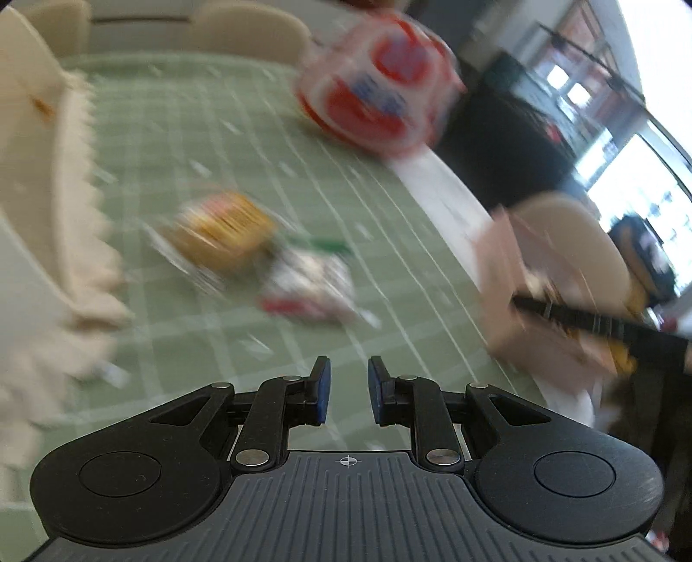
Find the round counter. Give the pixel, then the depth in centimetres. I can't spot any round counter.
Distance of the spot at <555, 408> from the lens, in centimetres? The depth is 30.8cm.
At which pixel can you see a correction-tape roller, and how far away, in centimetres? This image doesn't seem to have a correction-tape roller in it.
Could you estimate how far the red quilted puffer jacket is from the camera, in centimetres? This image doesn't seem to have a red quilted puffer jacket in it.
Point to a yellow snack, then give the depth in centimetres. <223, 231>, 21.3cm
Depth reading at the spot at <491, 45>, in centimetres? It's about 168.5cm away.
